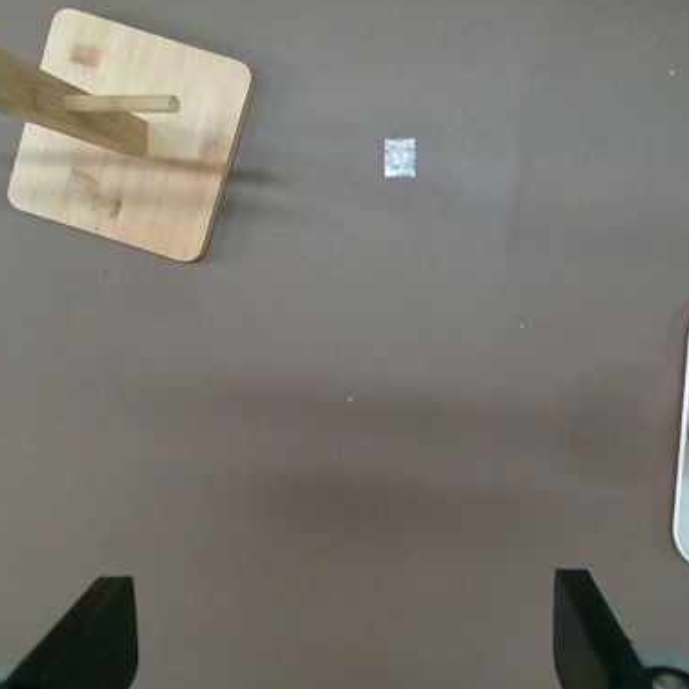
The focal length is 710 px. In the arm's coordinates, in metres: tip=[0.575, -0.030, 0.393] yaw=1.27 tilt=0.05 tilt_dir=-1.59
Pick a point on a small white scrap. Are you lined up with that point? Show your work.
Small white scrap: pixel (398, 149)
Spot straight below the gripper: (407, 348)
Offset right in the image ≈ -0.004 m
Offset up in the image ≈ 0.155 m
Image right, in the arm's axes = (cos(yaw), sin(yaw)) = (cos(1.27), sin(1.27)) = (0.296, 0.955)
Image up, in the arm's axes = (-sin(yaw), cos(yaw)) = (-0.955, 0.296)
Move = offset right × image right + offset up × image up = -0.004 × (0.296, 0.955) + 0.155 × (-0.955, 0.296) = (-0.149, 0.042) m
New position = tip + move = (0.575, -0.030) + (-0.149, 0.042) = (0.426, 0.012) m
Length of the move = √((-0.149)² + 0.042²) = 0.155 m
Lined up (within 0.02 m)? 0.155 ≥ 0.02, so no
